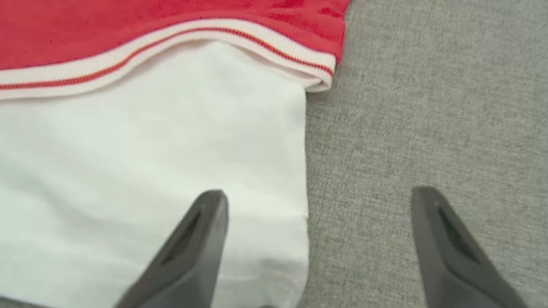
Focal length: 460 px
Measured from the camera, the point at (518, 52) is 7.4 inches away.
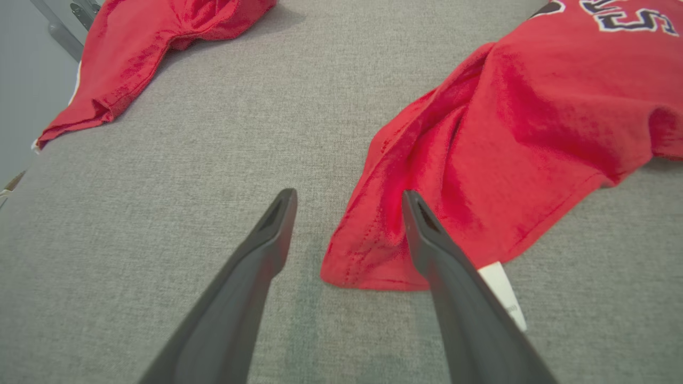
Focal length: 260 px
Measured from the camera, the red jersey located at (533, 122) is 5.6 inches away.
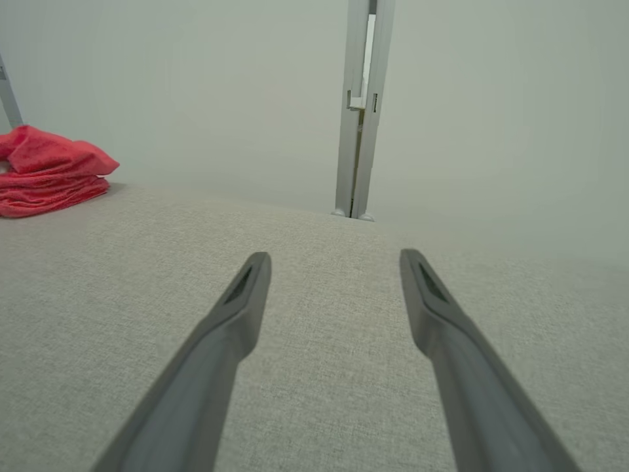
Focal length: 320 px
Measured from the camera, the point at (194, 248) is 14.0 inches away.
